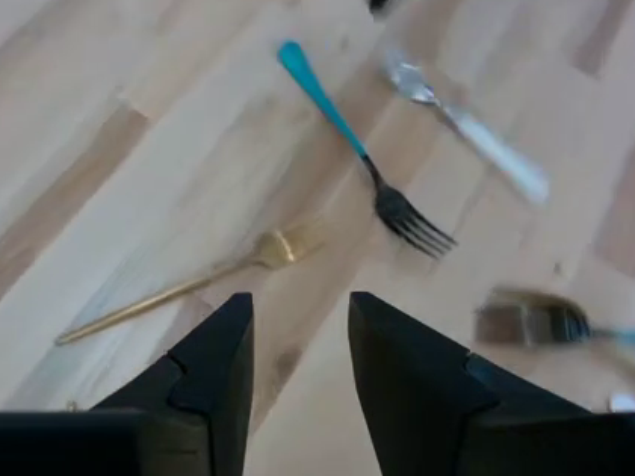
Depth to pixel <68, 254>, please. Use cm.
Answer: The camera is 29.7cm from pixel <68, 254>.
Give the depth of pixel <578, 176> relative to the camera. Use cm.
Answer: 40.5cm, roughly.
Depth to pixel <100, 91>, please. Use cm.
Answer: It's about 33.6cm away.
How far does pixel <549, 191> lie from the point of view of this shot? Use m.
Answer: Looks like 0.394m.
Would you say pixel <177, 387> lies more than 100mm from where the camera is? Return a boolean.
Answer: False
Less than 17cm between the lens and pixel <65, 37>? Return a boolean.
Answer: False
